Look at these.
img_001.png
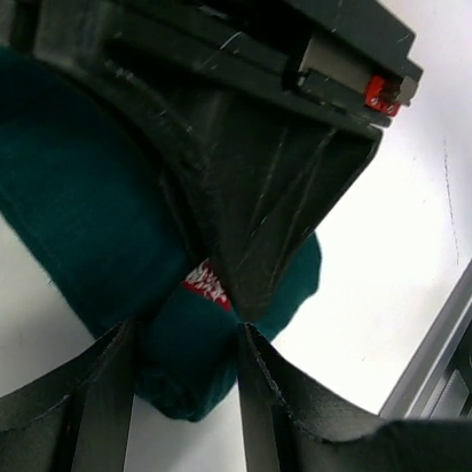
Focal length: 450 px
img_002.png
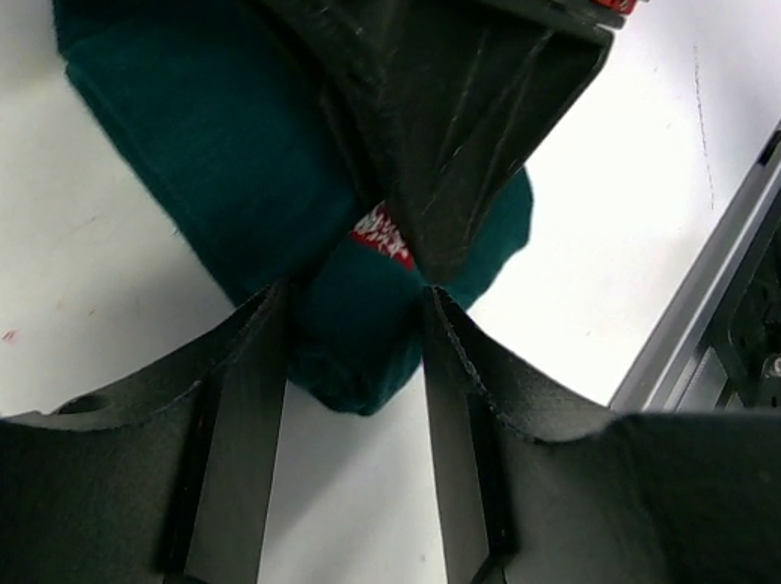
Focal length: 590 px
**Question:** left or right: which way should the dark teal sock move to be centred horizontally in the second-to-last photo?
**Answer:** right

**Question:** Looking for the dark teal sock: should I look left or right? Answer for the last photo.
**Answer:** left

